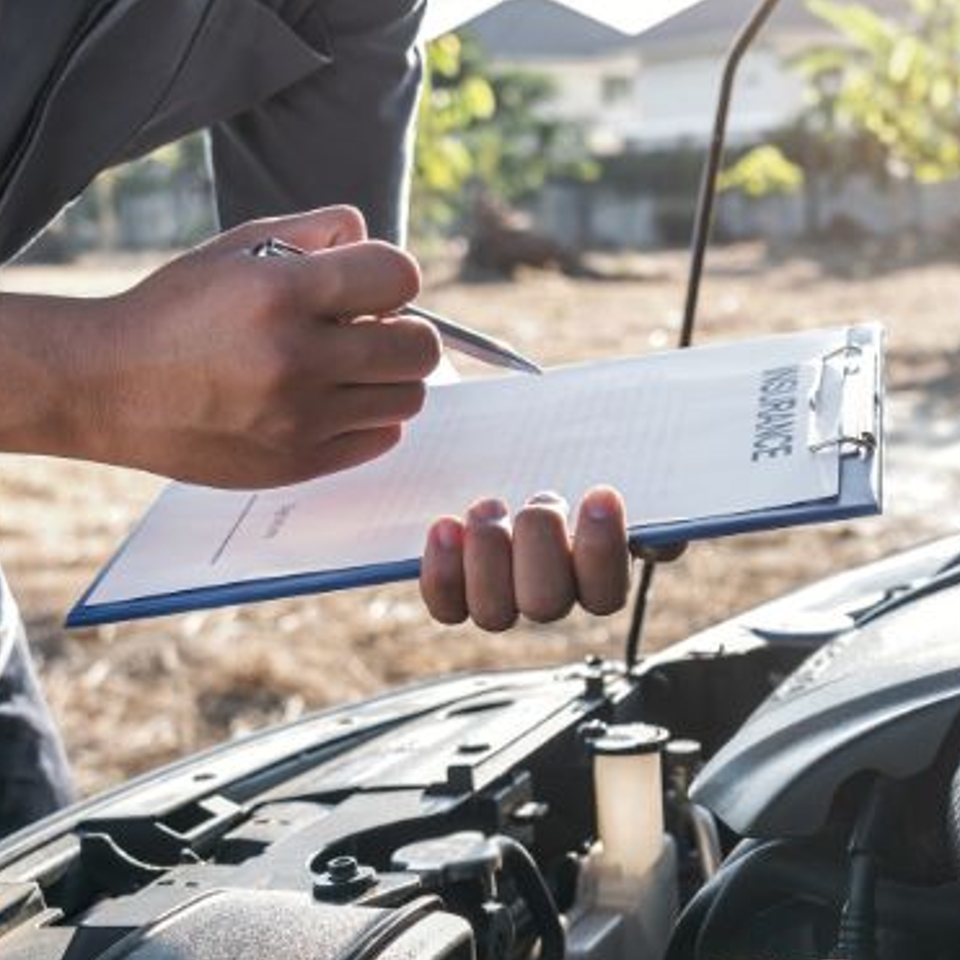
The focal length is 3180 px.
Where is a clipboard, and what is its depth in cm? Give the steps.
Pixel: (508, 410)
Edges: (65, 619), (881, 394)
Apparent span = √((881 − 65)² + (619 − 394)²) = 846 px
Real span ≈ 30.3 cm
Depth = focal length × real span ÷ apparent span = 3180 × 30.3 ÷ 846 = 113.9 cm
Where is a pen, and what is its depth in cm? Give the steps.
Pixel: (436, 319)
Edges: (252, 247), (542, 371)
Apparent span = √((542 − 252)² + (371 − 247)²) = 315 px
Real span ≈ 12.0 cm
Depth = focal length × real span ÷ apparent span = 3180 × 12.0 ÷ 315 = 121.1 cm
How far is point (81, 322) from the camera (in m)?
1.076
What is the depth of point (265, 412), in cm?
107.6
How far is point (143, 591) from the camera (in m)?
1.112
